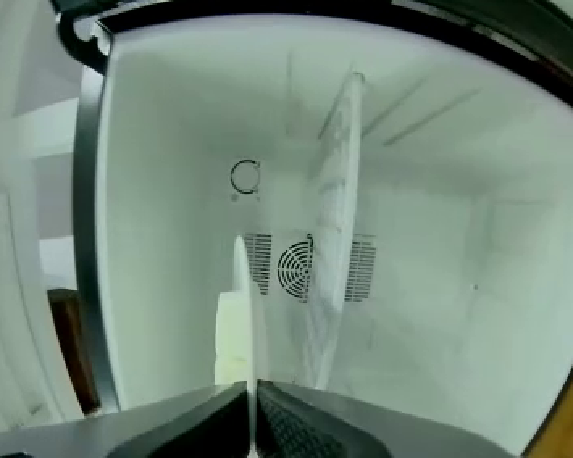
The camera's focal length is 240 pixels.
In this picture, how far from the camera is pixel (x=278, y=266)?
It's about 36.5 cm away.
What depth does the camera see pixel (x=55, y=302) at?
Its depth is about 132.8 cm.
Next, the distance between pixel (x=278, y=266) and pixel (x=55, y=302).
206.1 cm or so.
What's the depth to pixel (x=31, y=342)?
Somewhere near 98.7 cm.
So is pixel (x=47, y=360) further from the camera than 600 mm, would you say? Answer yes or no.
yes
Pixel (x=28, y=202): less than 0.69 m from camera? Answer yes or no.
no
